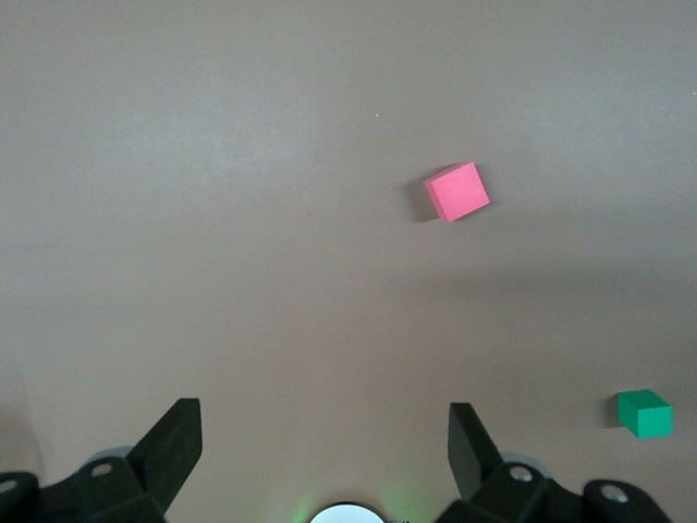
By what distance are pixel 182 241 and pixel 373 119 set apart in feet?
1.091

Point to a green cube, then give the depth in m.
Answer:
(645, 414), 0.625 m

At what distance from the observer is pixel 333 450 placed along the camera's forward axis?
703 mm

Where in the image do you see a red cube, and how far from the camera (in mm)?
(455, 192), 549 mm

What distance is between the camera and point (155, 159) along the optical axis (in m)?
0.607

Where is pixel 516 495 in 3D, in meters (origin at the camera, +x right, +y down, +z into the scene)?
(0.038, 0.053, 0.097)

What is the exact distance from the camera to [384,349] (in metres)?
0.662

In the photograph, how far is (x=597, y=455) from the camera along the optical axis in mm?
695

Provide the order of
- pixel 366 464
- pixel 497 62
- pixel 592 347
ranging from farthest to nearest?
pixel 366 464
pixel 592 347
pixel 497 62

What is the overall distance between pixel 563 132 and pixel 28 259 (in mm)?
814

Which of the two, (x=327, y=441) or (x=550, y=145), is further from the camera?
(x=327, y=441)

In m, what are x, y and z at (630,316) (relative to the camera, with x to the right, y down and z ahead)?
(0.427, 0.077, 0.643)

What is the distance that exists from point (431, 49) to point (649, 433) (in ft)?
2.117

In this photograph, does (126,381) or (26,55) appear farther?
(126,381)

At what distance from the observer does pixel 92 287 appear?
0.651 meters

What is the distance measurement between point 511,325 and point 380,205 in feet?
0.899

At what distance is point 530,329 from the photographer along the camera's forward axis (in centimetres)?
65.0

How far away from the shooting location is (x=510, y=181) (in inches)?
23.70

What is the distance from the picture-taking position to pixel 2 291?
65.6cm
